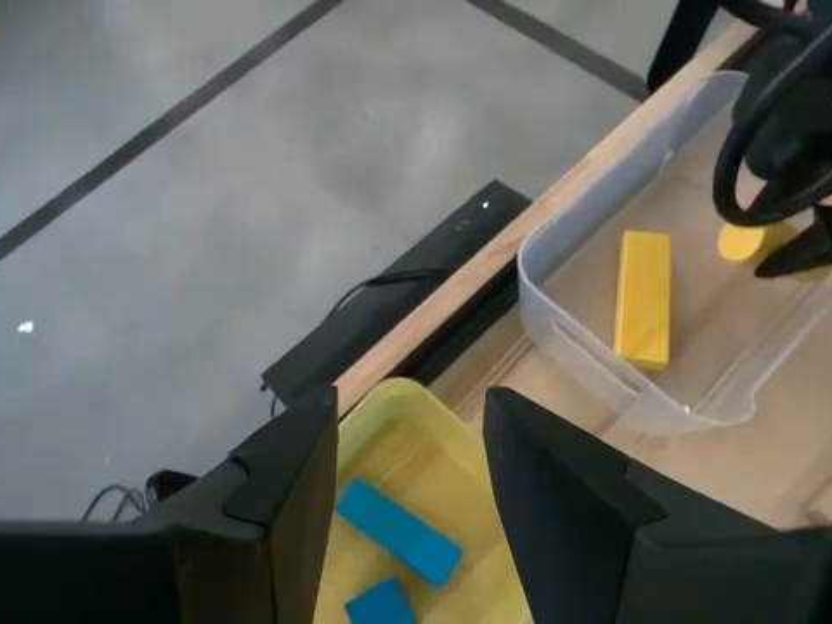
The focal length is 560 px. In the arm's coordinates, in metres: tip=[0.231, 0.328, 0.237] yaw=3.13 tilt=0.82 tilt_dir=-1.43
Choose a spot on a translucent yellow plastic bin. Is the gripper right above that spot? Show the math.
Translucent yellow plastic bin: pixel (409, 448)
Where the gripper would land: (456, 532)
Gap right in the image ≈ -0.026 m
Gap up in the image ≈ 0.050 m
Image right, in the arm's axes = (cos(yaw), sin(yaw)) = (cos(3.13), sin(3.13)) = (-1.000, 0.012)
Image up, in the arm's axes = (-sin(yaw), cos(yaw)) = (-0.012, -1.000)
Move = gap right * image right + gap up * image up = -0.026 * (-1.000, 0.012) + 0.050 * (-0.012, -1.000) = (0.025, -0.050) m
New position = tip + move = (0.231, 0.328) + (0.025, -0.050) = (0.256, 0.278) m
Distance to move = sqrt(0.025^2 + (-0.050)^2) = 0.056 m
Lined up (within 0.02 m)? 0.056 >= 0.02, so no
